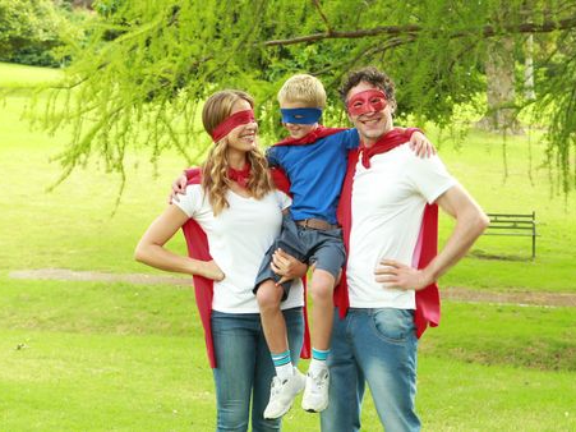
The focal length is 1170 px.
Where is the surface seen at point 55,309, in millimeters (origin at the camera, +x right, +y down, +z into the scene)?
(-2888, 1167, 14739)

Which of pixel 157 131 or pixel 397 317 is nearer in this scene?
pixel 397 317

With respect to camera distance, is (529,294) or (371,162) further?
(529,294)

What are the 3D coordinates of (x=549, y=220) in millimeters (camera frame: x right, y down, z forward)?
(5682, 97, 25305)

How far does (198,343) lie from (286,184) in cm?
784

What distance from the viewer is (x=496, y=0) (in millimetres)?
8570

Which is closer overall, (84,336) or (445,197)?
(445,197)

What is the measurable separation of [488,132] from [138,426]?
20.9ft

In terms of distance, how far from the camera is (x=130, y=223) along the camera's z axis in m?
24.4

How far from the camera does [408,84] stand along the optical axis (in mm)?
9686

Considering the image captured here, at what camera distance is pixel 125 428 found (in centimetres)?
732

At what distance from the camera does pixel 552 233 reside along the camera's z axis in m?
23.4

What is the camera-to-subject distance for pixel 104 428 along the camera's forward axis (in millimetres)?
7318

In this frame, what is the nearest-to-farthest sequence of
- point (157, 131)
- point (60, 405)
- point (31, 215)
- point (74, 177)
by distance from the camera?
point (60, 405), point (157, 131), point (31, 215), point (74, 177)

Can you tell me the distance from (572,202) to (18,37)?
28.7m

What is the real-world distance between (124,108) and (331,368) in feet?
18.8

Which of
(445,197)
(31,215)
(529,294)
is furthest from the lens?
(31,215)

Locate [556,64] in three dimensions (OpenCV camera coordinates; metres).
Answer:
(2.45, -1.38, 10.66)

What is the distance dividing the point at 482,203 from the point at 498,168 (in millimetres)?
6449

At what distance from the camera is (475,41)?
9.07 meters

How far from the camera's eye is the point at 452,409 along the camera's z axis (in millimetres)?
8350

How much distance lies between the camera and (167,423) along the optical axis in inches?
299

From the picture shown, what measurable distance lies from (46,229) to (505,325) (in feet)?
37.9
